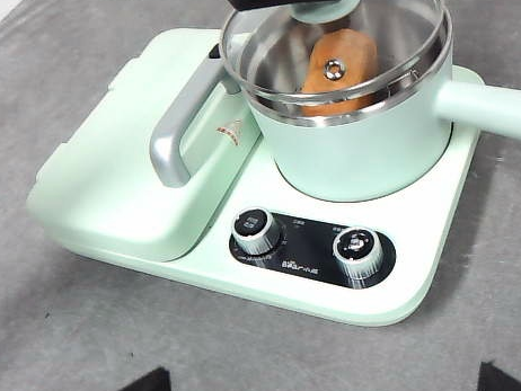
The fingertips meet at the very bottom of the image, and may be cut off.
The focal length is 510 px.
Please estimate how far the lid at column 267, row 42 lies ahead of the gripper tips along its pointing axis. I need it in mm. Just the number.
316
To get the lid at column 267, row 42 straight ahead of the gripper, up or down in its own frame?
up
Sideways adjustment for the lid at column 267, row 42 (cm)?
left by 4.3
